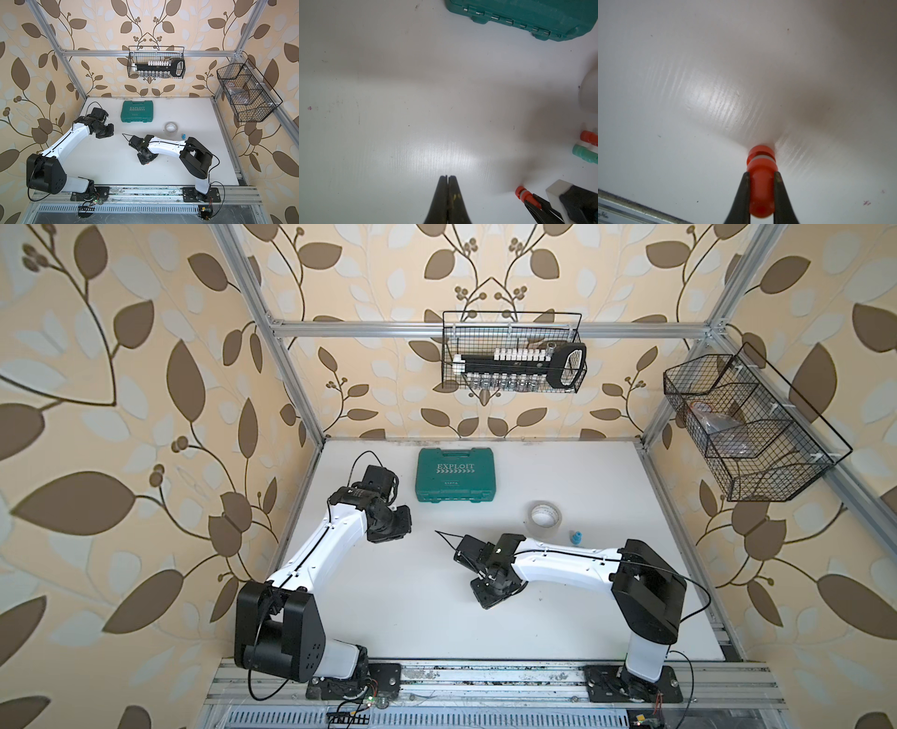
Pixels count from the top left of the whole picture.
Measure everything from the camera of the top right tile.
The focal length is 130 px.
In the depth comparison of the small red cap located at (x=761, y=150) and the red stamp located at (x=761, y=186), the closer one is the red stamp.
Along the camera's viewing axis, point (x=851, y=42) is eight centimetres out.
Taking point (x=771, y=54) as the reference, point (x=666, y=145) is farther away by four centimetres.
